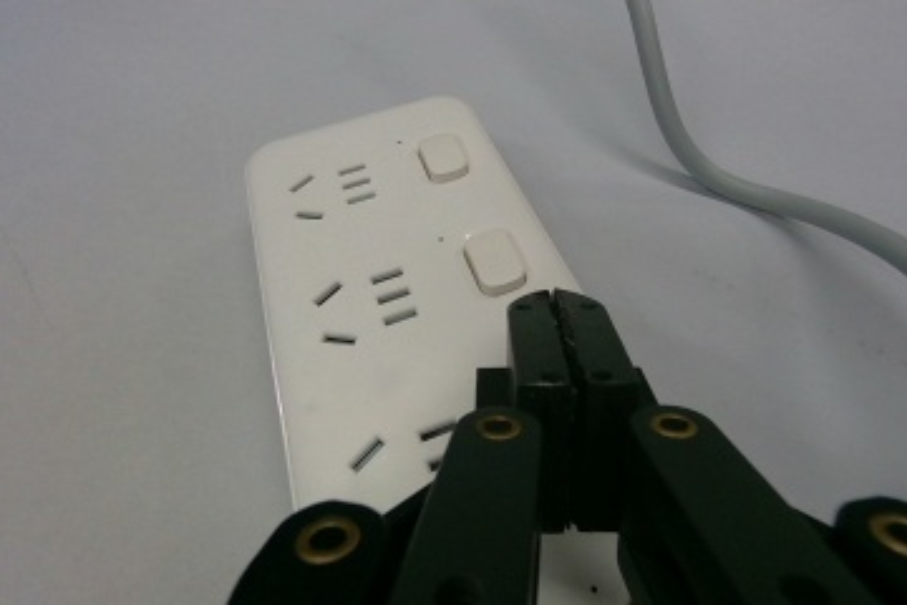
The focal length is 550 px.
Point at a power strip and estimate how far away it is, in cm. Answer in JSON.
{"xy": [404, 245], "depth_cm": 13.5}
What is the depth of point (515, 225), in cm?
13.7
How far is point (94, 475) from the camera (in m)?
0.134
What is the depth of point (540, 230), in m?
0.136
